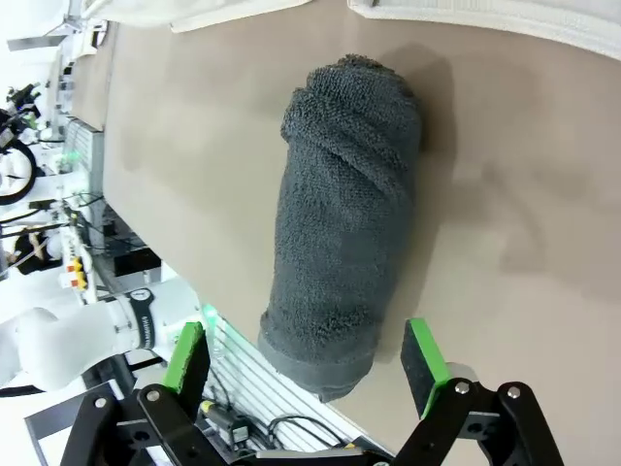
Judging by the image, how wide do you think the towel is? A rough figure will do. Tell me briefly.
The towel has a width of 3 in.

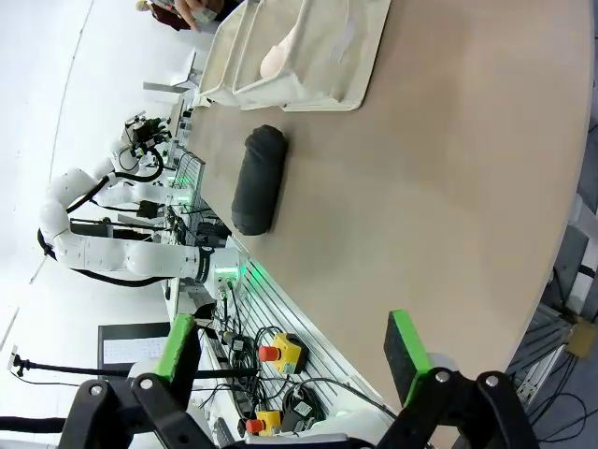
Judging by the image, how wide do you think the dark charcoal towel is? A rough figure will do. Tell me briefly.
The dark charcoal towel has a width of 3 in.

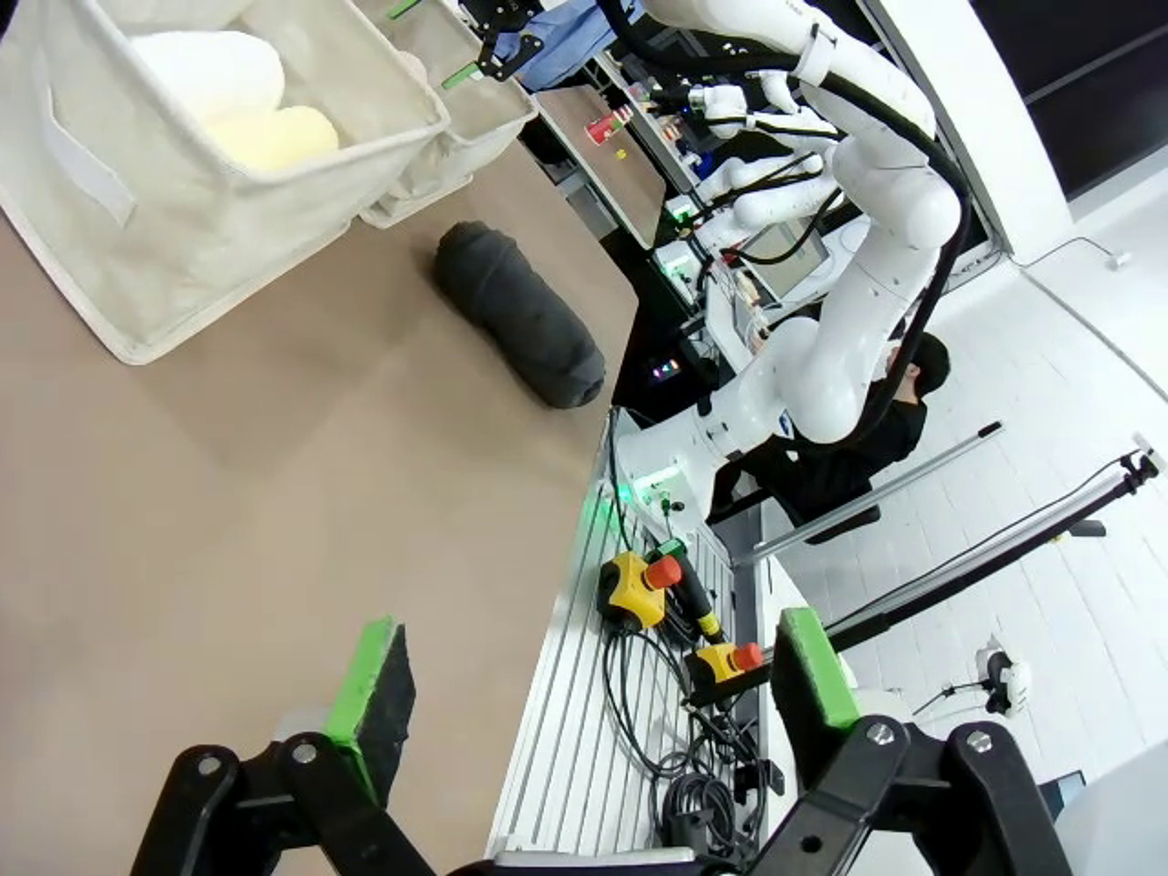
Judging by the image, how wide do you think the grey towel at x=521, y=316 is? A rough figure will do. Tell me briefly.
The grey towel at x=521, y=316 has a width of 3 in.

